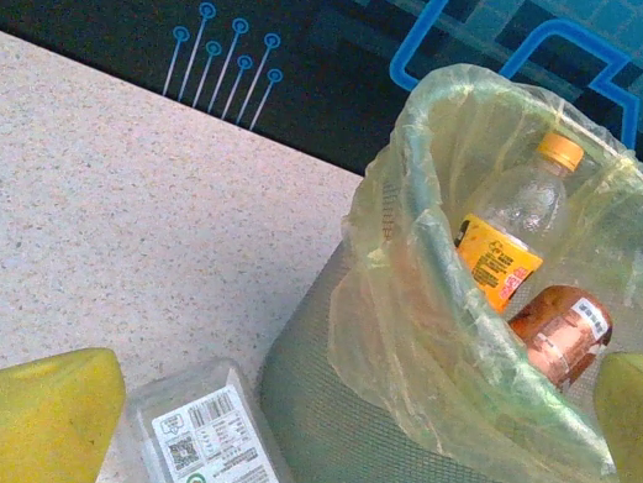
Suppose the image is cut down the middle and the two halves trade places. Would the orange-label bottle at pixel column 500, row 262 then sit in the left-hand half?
yes

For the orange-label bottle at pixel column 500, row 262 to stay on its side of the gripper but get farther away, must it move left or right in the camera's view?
right

